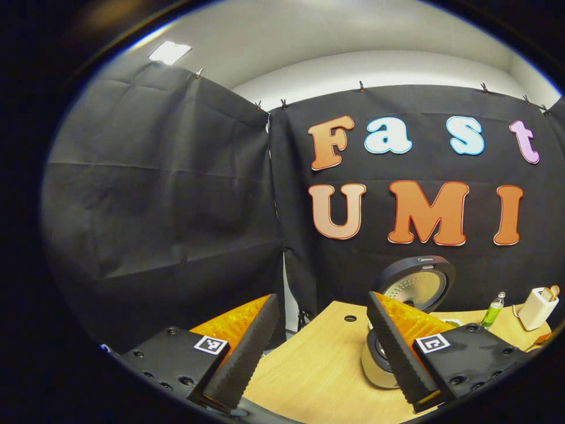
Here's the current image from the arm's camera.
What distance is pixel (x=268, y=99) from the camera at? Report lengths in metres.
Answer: Close to 1.233 metres.
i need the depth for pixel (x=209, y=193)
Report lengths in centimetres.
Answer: Its depth is about 80.1 centimetres.
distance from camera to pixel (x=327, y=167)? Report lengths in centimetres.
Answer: About 96.5 centimetres.
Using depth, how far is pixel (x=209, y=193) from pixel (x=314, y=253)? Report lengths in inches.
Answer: 28.7 inches
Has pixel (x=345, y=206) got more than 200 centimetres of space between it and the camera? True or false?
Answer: False.
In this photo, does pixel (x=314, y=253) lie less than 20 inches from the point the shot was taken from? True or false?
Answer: False.
